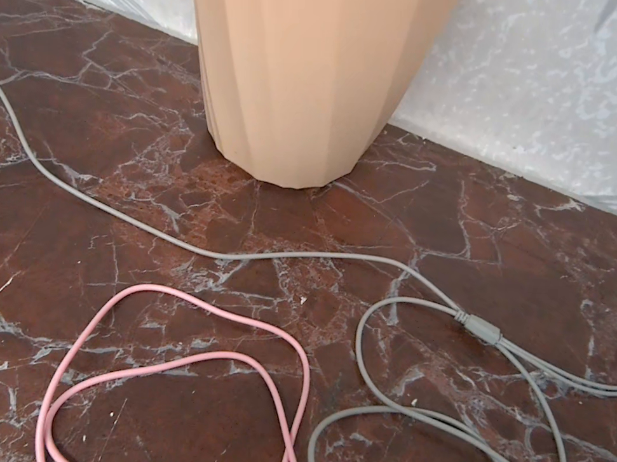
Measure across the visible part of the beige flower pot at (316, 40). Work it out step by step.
True span ~ 16.1 cm
Edge pixels: (198, 31), (439, 31)
Apparent span = 439 - 198 = 241 px
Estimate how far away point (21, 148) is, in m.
0.359
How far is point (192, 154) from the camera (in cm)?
38.9
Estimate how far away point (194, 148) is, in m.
0.394
